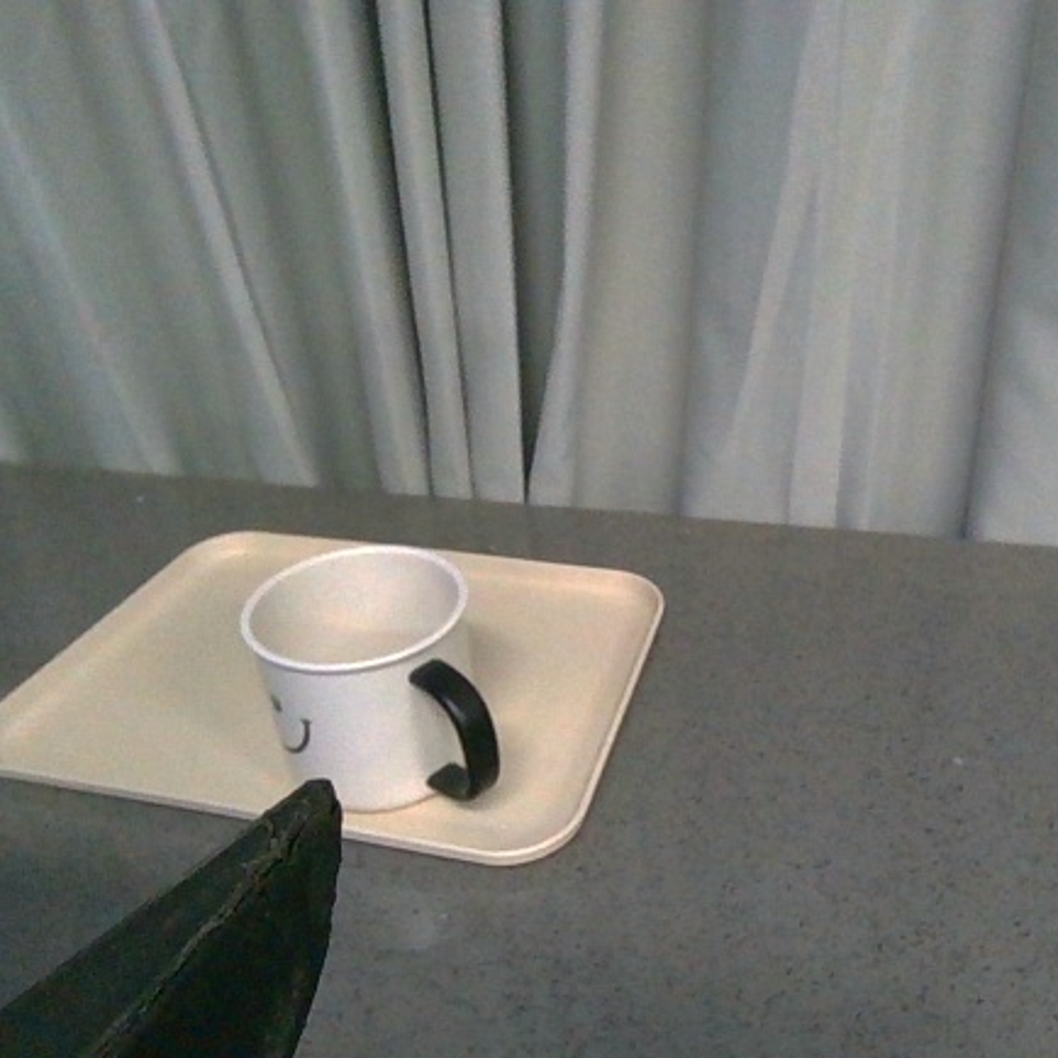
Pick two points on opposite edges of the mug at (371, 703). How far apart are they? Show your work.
Real size ≈ 12.0 cm
Opposite edges: (342, 549), (392, 808)
Apparent size = √((392 − 342)² + (808 − 549)²) = 264 px
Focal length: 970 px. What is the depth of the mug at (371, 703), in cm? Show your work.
Distance = focal length × real size ÷ apparent size = 970 × 12.0 ÷ 264 = 44.1 cm
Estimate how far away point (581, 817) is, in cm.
41.5
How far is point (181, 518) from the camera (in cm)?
68.3
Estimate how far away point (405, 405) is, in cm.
66.3
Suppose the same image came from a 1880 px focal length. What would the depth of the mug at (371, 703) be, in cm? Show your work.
Distance = focal length × real size ÷ apparent size = 1880 × 12.0 ÷ 264 = 85.5 cm
